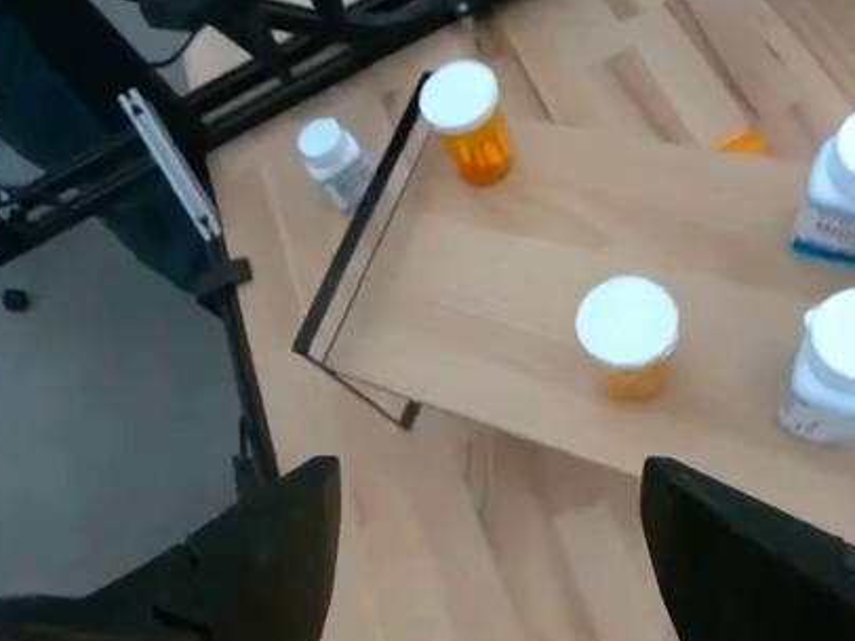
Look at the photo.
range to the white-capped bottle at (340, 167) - 59.3 cm
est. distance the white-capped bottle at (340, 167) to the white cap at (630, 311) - 36.3 cm
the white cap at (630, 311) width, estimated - 4.5 cm
